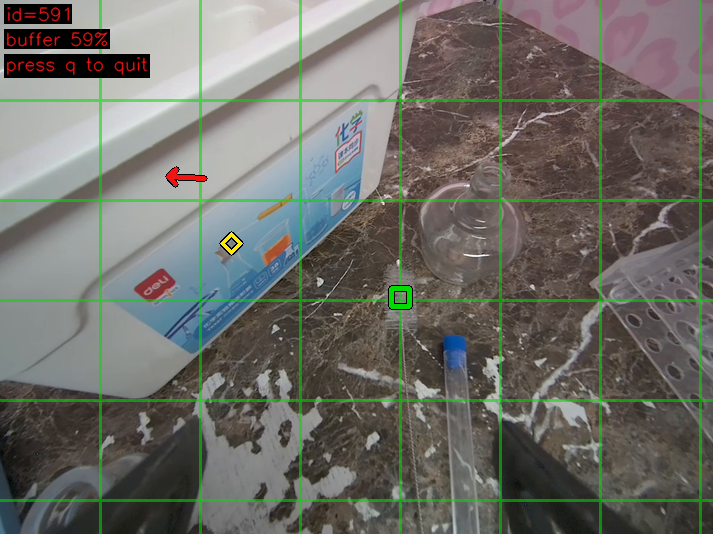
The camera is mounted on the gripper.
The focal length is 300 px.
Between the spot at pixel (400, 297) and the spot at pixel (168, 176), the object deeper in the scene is the spot at pixel (400, 297).
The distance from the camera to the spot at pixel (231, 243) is 17 cm.
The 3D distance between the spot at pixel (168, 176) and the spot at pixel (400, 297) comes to 17 cm.
